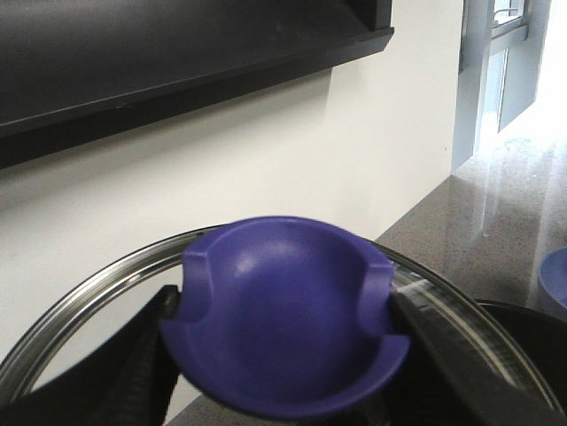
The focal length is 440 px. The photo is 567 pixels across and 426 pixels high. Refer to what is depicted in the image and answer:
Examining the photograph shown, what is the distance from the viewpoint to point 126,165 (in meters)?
0.339

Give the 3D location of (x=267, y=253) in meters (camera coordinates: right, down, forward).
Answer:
(-0.005, 0.017, 0.125)

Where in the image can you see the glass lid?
(80,311)

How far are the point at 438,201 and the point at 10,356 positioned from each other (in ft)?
2.446

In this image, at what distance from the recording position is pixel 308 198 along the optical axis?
21.12 inches

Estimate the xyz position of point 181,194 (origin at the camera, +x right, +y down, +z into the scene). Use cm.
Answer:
(-9.1, 0.0, 38.5)

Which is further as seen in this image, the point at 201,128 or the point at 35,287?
the point at 201,128

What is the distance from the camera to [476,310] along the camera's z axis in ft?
0.535

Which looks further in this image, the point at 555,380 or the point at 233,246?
the point at 555,380

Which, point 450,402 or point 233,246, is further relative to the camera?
point 233,246

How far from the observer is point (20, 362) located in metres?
0.142

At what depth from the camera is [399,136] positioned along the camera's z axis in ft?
2.255

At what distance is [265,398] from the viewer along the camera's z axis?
0.095 meters

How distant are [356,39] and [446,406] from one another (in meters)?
0.384

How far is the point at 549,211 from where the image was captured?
728 mm

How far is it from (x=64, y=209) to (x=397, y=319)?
0.893 ft

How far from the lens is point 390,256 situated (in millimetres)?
185

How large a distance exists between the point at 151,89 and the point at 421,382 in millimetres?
229

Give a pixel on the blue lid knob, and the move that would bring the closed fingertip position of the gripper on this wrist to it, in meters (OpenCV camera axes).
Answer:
(285, 324), offset (0.001, 0.000, -0.005)
